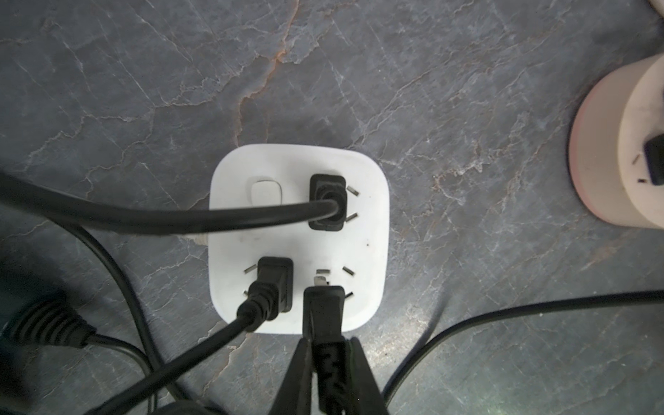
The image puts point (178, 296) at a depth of 15cm.
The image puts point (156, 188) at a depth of 15cm.
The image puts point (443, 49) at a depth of 16cm.
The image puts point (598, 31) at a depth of 17cm.
